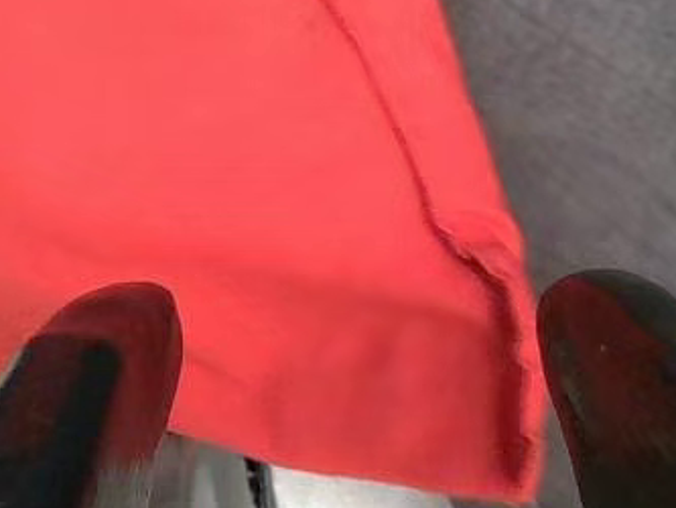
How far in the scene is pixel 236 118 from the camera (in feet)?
0.55

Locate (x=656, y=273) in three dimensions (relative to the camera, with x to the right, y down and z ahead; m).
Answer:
(0.074, 0.004, 0.195)

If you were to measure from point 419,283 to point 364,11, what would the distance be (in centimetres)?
6.2

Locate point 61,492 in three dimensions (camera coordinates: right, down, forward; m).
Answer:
(-0.021, 0.018, 0.061)

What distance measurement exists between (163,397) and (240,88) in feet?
0.29

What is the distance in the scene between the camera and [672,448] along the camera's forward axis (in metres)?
0.07

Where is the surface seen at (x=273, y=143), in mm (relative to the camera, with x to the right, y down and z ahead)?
(-13, -23, 166)

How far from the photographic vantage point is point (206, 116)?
6.57 inches

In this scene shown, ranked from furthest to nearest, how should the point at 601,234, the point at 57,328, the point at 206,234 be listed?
the point at 601,234
the point at 206,234
the point at 57,328

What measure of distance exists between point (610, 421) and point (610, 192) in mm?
122

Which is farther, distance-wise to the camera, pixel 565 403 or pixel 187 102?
pixel 187 102

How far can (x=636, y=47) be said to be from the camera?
0.20 metres

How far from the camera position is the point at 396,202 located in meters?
0.16

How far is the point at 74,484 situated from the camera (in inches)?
2.43

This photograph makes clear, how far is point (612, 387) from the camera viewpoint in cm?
8.4

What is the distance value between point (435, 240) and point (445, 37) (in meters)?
0.05

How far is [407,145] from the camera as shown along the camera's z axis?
0.17m

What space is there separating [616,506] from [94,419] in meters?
0.05

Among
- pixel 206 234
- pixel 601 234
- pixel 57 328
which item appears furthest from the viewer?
pixel 601 234

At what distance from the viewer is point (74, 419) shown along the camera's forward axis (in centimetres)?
6.6

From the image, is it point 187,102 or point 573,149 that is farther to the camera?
point 573,149

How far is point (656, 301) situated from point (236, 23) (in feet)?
0.37

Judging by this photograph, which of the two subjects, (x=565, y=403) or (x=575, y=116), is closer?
(x=565, y=403)
